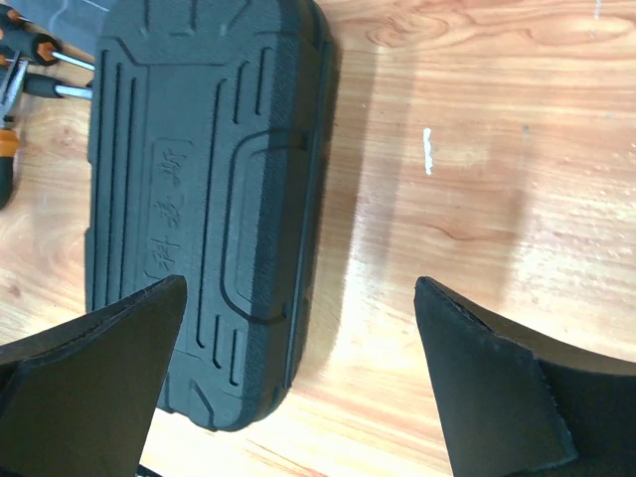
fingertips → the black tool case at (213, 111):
0.106 m.
